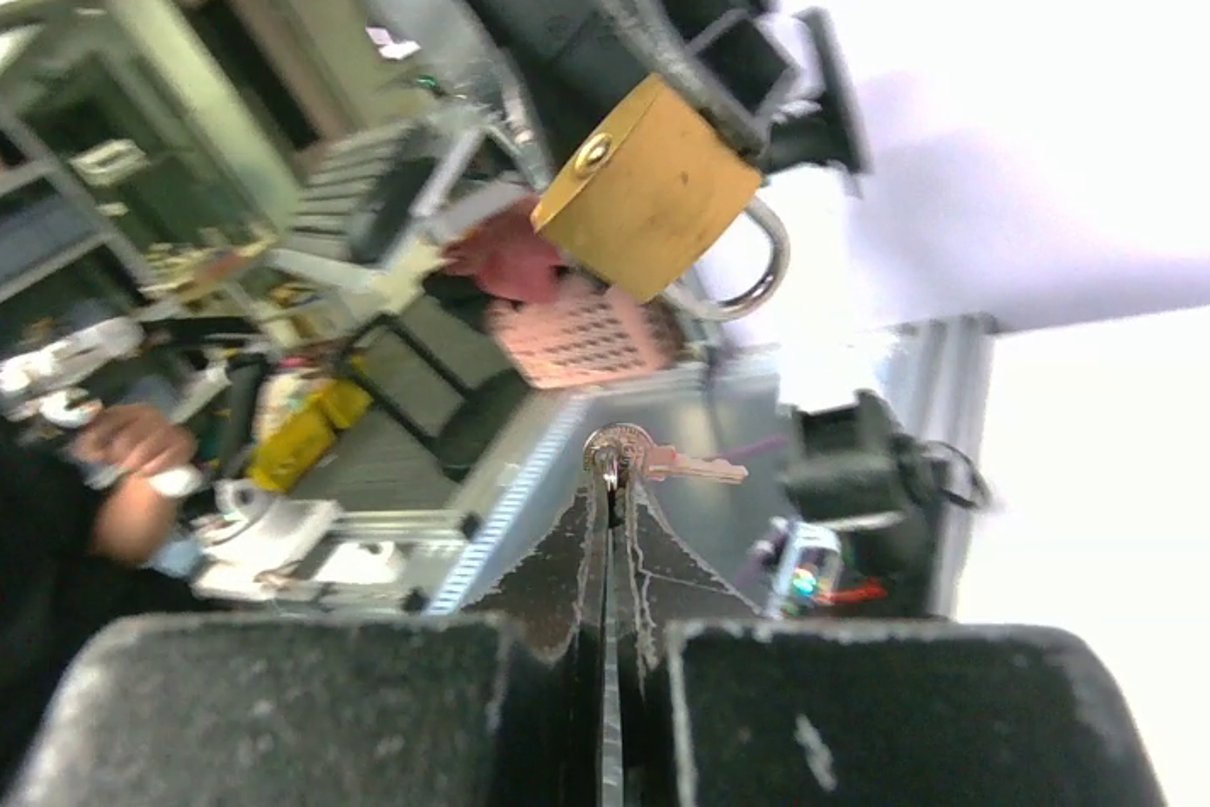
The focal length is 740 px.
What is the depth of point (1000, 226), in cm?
66.9
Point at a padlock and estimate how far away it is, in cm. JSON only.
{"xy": [651, 191], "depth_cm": 13.8}
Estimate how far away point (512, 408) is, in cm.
145.9
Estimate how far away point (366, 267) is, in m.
0.578
